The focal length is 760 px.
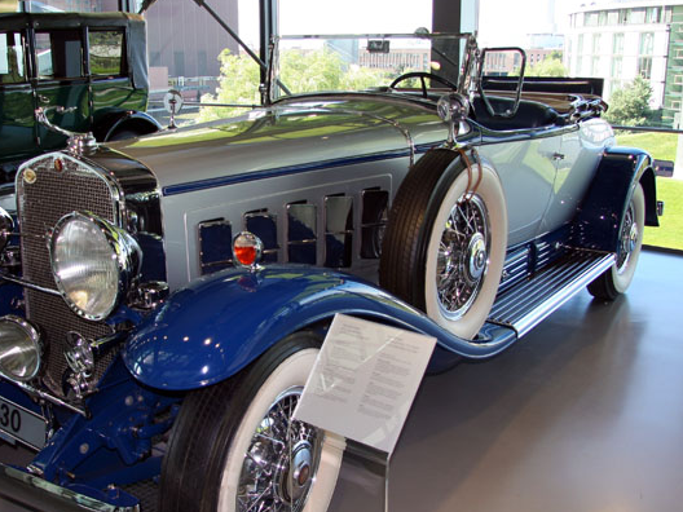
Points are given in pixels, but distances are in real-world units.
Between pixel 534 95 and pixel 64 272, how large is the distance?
4041 mm

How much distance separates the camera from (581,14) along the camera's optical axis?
878 centimetres

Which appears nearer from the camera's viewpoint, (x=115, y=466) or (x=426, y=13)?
(x=115, y=466)

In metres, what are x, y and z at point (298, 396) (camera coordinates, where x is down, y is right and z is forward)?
(0.47, -0.15, 2.51)

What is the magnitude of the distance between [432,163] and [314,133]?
0.57 m

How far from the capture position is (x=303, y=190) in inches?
127

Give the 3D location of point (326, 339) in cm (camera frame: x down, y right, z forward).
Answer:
(23, -4, 212)

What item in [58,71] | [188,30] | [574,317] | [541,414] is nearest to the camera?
[541,414]

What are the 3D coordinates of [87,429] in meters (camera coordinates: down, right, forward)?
(0.57, -0.84, 2.42)

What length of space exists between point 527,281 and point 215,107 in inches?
263

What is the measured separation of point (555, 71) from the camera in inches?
350

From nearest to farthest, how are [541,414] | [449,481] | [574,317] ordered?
[449,481] → [541,414] → [574,317]

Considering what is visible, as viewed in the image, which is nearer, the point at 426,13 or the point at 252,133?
the point at 252,133

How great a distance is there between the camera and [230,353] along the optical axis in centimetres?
209

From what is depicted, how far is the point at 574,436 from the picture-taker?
3560mm

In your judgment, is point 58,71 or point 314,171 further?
point 58,71

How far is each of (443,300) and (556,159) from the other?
1665 millimetres

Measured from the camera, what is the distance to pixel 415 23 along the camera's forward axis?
8.78m

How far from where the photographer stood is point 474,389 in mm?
4010

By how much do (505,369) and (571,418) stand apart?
1.98 feet

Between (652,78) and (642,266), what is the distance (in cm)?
261

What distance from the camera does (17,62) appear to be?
23.9 ft

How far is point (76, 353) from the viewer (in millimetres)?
2396
